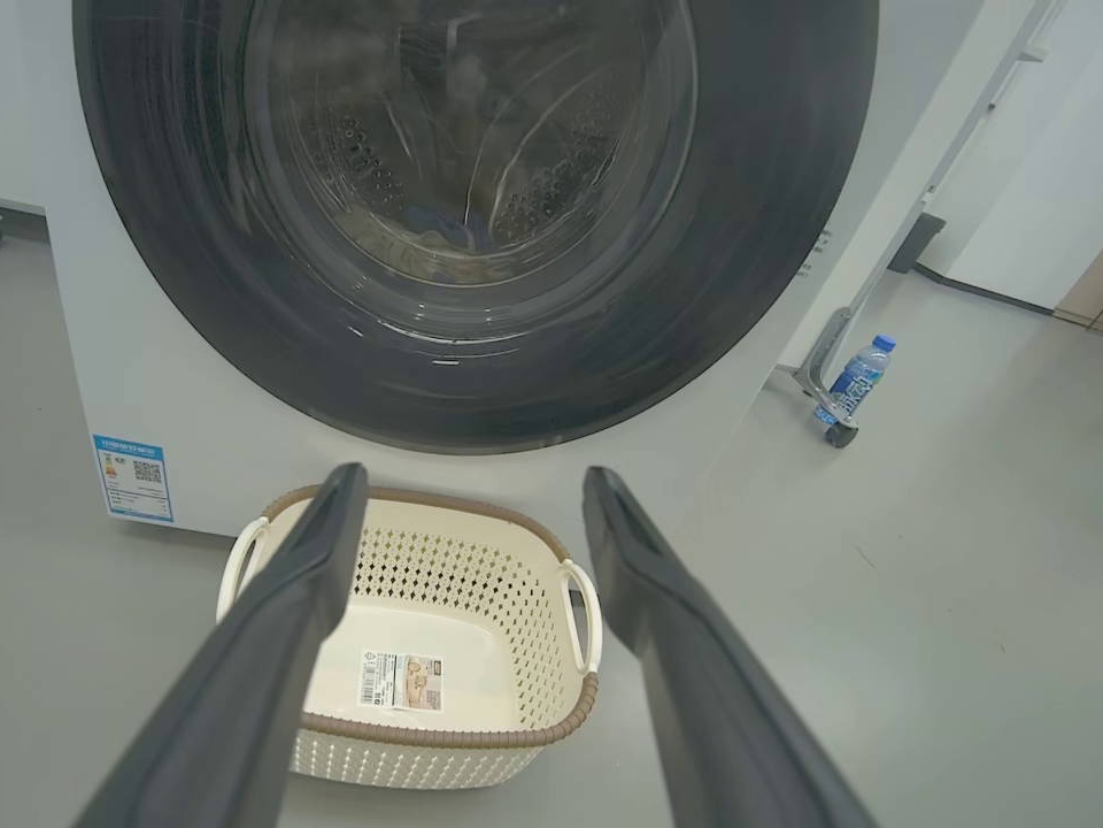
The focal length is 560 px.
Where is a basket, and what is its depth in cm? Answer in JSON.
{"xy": [455, 674], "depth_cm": 54.6}
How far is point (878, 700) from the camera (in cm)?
64.0
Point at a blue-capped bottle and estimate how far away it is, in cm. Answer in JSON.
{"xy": [858, 377], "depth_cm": 117.2}
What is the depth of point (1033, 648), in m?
0.77
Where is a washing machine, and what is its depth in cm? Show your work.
Position in the image: (440, 216)
Endpoints: (58, 276), (824, 276)
Apparent span = 824 - 58 = 766 px
Real span ~ 59.0 cm
Distance = focal length * real span / apparent span = 560 * 59.0 / 766 = 43.1 cm
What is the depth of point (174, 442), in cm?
52.0
